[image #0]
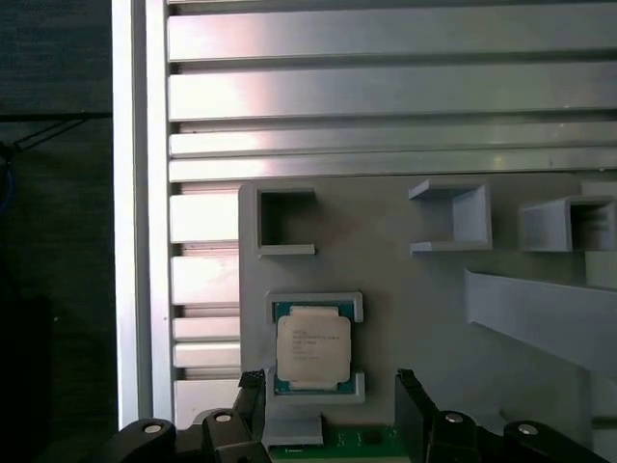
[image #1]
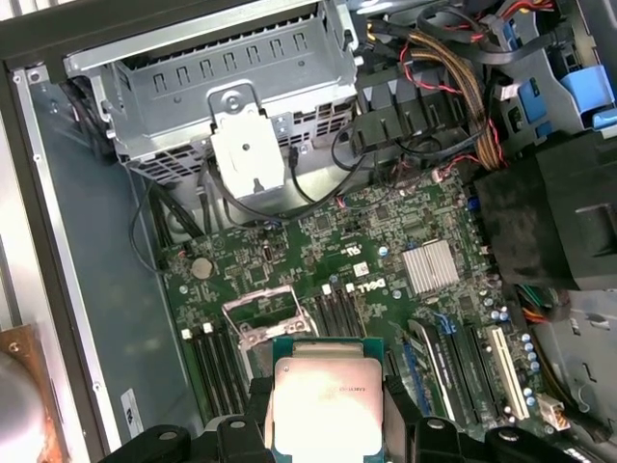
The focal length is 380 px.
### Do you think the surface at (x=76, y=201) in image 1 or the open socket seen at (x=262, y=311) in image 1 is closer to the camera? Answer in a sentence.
That's the surface at (x=76, y=201) in image 1.

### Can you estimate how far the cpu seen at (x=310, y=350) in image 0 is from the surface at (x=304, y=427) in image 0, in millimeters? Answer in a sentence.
It comes to 46 mm.

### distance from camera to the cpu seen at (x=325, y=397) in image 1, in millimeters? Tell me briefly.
146 mm.

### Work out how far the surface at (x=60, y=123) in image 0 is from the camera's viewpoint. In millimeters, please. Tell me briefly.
982 mm.

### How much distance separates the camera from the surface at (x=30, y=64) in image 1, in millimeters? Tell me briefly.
About 228 mm.

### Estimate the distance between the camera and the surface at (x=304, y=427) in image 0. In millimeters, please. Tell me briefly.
Maybe 223 mm.

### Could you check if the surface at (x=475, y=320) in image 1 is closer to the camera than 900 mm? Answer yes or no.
yes

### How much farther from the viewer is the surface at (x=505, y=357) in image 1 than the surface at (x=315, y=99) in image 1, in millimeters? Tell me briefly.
51 mm.

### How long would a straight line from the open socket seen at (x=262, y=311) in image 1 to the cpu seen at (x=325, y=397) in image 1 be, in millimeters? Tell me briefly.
Just about 225 mm.

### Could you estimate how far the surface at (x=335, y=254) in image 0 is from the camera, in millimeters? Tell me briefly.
Approximately 241 mm.

